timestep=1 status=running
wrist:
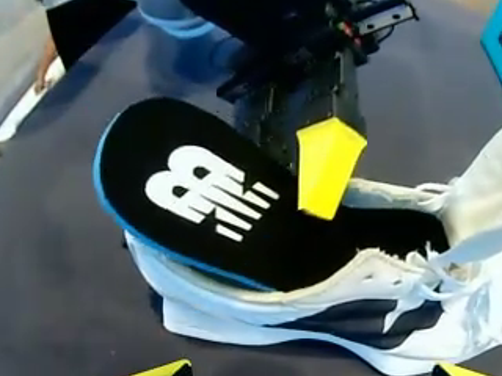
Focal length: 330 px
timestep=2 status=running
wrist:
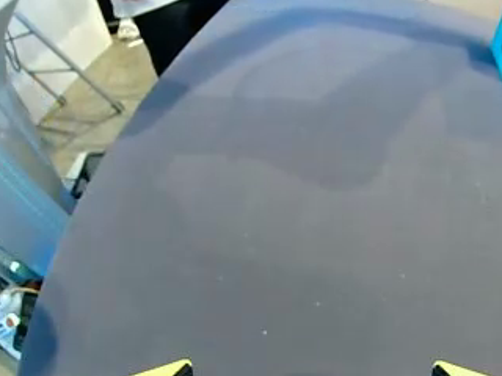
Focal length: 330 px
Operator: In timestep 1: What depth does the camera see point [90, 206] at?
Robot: Approximately 27.5cm.
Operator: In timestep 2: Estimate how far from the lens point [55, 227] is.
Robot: I'd say 70.1cm.
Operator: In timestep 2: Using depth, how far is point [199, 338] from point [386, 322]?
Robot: They're about 19.0cm apart.
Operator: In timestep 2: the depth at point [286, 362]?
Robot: Approximately 27.9cm.
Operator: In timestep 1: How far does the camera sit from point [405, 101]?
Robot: I'd say 35.1cm.
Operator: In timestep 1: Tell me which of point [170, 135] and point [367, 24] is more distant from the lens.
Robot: Probably point [367, 24].
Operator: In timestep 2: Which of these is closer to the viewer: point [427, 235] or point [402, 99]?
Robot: Point [427, 235] is closest.
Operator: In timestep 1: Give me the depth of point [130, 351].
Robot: Roughly 20.2cm from the viewpoint.
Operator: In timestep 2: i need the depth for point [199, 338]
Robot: Somewhere near 30.7cm.
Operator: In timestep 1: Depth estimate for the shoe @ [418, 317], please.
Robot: Depth: 14.9cm.
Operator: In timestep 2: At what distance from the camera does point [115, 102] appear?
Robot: Its depth is about 183.0cm.
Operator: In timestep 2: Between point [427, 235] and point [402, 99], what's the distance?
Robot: I get 24.5cm.
